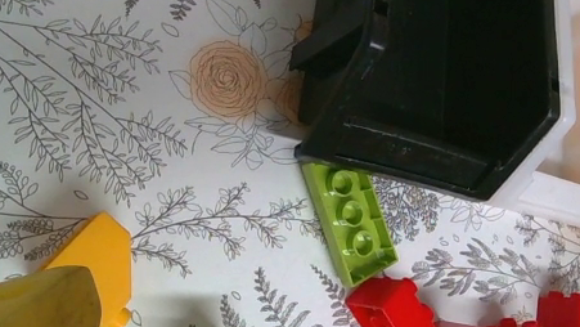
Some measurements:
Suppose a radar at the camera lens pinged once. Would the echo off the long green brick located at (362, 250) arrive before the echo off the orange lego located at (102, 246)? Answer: No.
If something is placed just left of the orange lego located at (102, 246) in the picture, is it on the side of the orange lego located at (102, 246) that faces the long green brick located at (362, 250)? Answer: No.
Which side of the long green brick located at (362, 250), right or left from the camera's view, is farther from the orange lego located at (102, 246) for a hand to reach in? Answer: Right.
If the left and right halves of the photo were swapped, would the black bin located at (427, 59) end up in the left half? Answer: Yes.
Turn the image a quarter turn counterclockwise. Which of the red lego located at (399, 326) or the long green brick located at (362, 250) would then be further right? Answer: The red lego.
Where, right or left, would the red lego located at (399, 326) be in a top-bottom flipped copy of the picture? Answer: Right.
